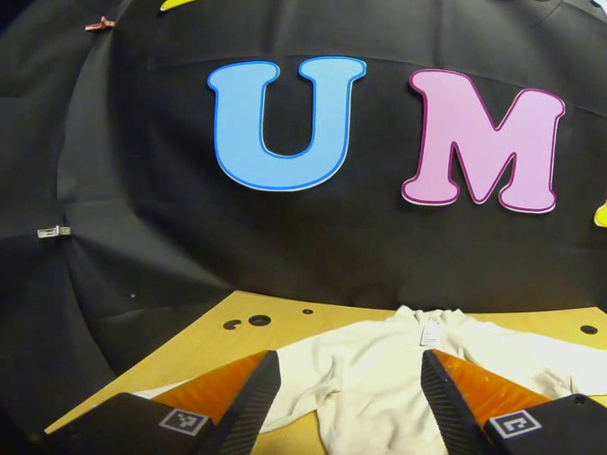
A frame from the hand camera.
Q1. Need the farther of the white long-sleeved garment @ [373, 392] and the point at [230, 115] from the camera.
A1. The point at [230, 115].

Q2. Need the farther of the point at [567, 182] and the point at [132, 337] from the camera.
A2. The point at [132, 337].

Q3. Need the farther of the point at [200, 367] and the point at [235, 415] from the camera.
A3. The point at [200, 367].

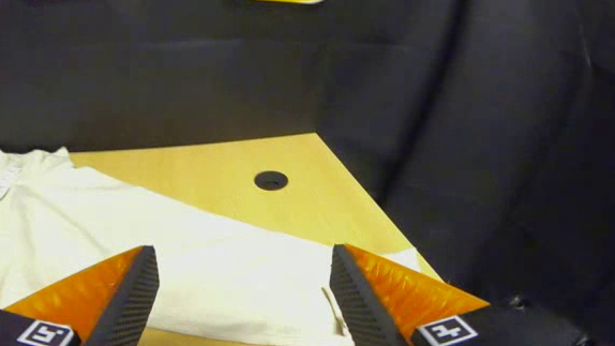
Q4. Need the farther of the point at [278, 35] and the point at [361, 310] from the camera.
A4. The point at [278, 35].

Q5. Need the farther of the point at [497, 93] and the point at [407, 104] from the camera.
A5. The point at [407, 104].

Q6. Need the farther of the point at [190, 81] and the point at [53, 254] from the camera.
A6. The point at [190, 81].

